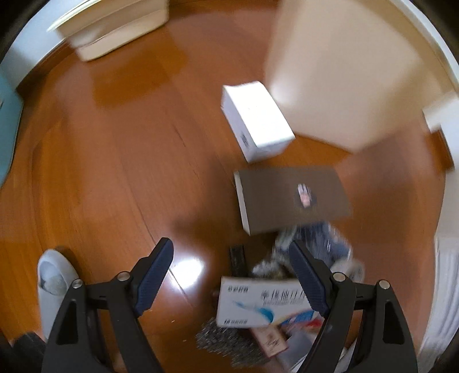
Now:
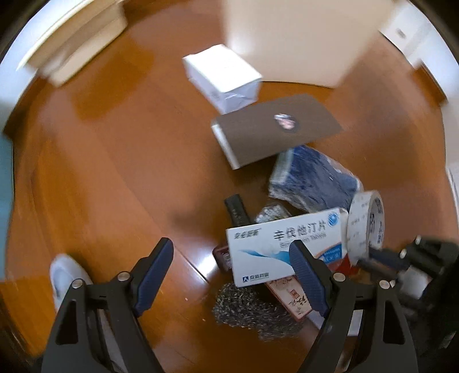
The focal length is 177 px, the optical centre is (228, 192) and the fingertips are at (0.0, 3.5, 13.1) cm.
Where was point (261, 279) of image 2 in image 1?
[240, 324]
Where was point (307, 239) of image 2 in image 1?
[286, 303]
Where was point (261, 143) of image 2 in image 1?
[276, 214]
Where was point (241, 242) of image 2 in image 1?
[232, 295]
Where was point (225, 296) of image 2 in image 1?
[211, 328]
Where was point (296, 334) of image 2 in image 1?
[262, 366]
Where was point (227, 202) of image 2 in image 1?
[230, 252]
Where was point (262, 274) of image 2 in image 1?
[242, 320]
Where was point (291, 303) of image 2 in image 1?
[266, 344]
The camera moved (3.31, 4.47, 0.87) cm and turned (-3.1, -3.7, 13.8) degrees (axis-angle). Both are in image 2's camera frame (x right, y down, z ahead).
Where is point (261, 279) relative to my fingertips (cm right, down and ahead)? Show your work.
In image 1: (240, 324)
Lens distortion: too large to triangulate
Depth ~ 13.1 cm
Right of the camera ~ 2.7 cm
Down from the camera ~ 7.1 cm
From the fingertips = (right, down, depth) - fingertips = (2.7, 7.1, 13.1) - (0.0, 3.5, 13.1) = (2.7, 3.6, 0.0) cm
Between the fingers? no
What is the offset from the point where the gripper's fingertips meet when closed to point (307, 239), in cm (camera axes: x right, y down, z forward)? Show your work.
In image 1: (286, 303)
Lens distortion: too large to triangulate
Depth ~ 13.3 cm
Right of the camera ~ 6.6 cm
Down from the camera ~ 3.9 cm
From the fingertips = (right, down, depth) - fingertips = (6.6, 3.9, 13.3) - (0.0, 3.5, 13.1) = (6.6, 0.4, 0.2) cm
Between the fingers? no
